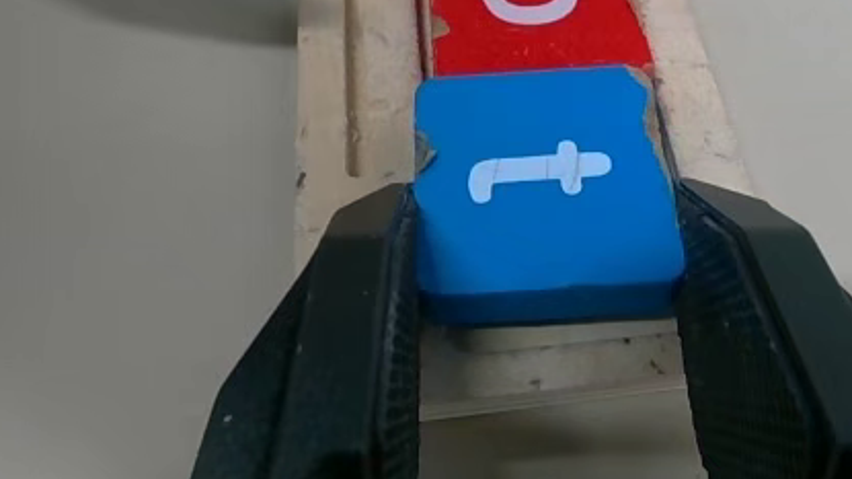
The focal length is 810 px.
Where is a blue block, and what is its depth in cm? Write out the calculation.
Pixel: (545, 196)
Opposite edges: (418, 201), (670, 190)
Size in pixels = √((670 − 418)² + (201 − 190)²) = 252 px
Physical size ≈ 2.8 cm
Distance from the camera = focal length × physical size ÷ size in pixels = 810 × 2.8 ÷ 252 = 9.0 cm
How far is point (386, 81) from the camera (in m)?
0.116
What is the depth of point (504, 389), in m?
0.089
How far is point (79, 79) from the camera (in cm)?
12.3
